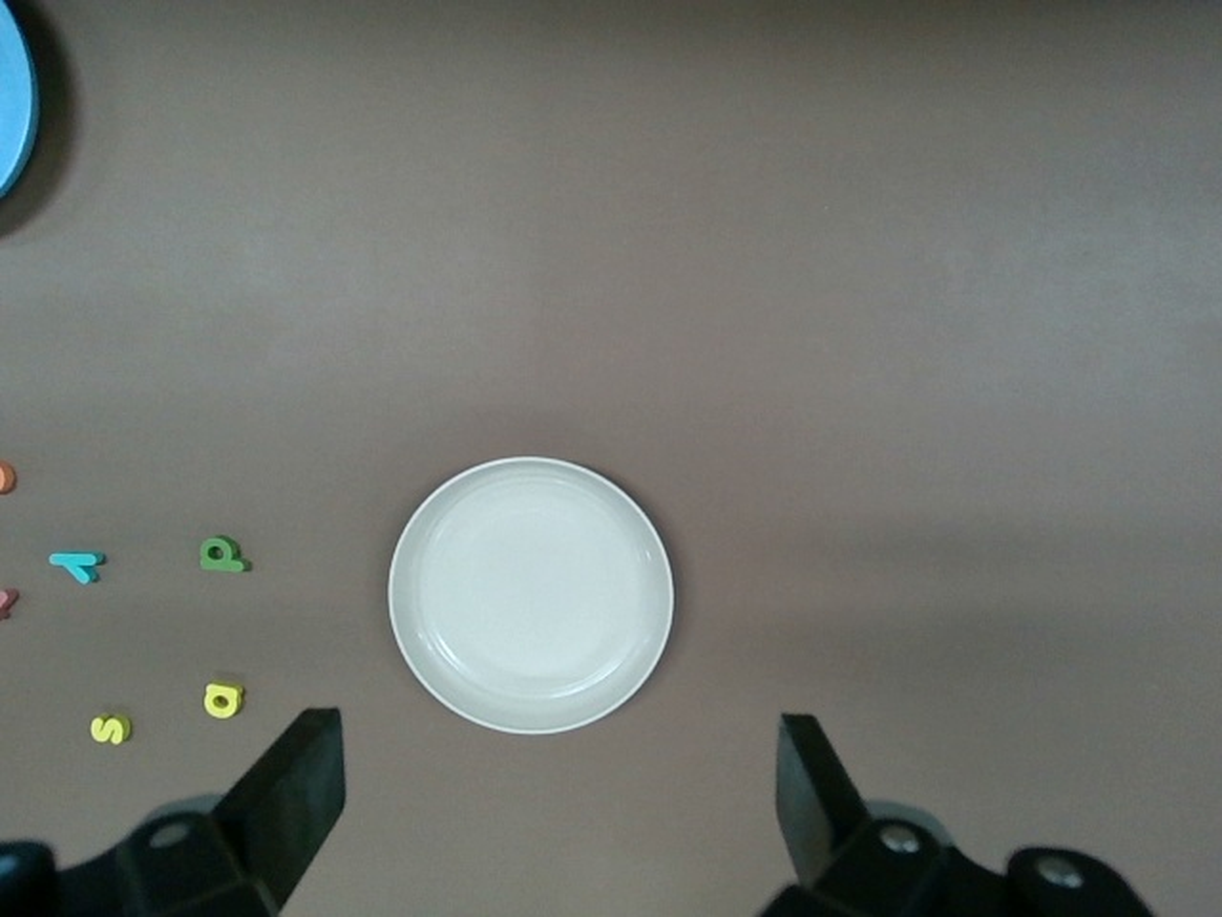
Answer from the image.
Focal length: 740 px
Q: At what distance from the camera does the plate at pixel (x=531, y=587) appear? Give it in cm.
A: 53.2 centimeters
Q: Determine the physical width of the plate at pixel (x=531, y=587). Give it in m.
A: 0.197 meters
